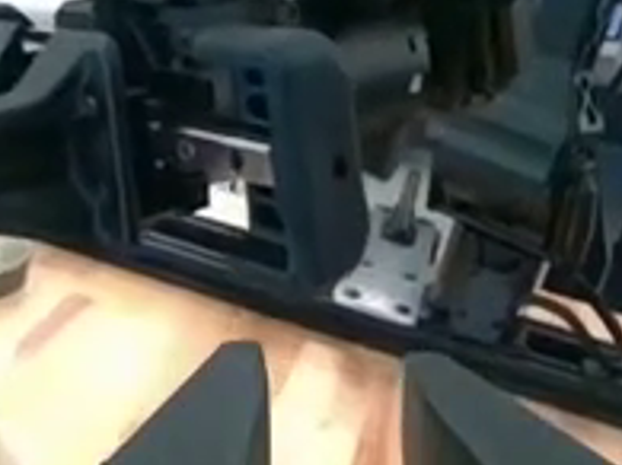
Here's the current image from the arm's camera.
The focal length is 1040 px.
closer one? the point at (125,132) / the point at (617,234)
Reply in plain English.
Answer: When the point at (125,132) and the point at (617,234) are compared by distance to the camera, the closer is the point at (125,132).
closer one? the point at (610,170) / the point at (377,46)
Reply in plain English.
Answer: Of the point at (610,170) and the point at (377,46), the one in front from the camera's view is the point at (377,46).
Judging from the image, how far is the point at (610,170) from the point at (550,4)? A rough figure will do. Reply in plain English.
Answer: distance from the point at (610,170) to the point at (550,4) is roughly 15 inches
The point at (543,336) or the point at (550,4), which one's closer? Reply in plain English.
Answer: In the depth comparison of the point at (550,4) and the point at (543,336), the closer one is the point at (550,4).
The point at (244,132) is how far from the camera? A rough figure will do. Reply in plain English.
Answer: The point at (244,132) appears at a camera distance of 10 inches.
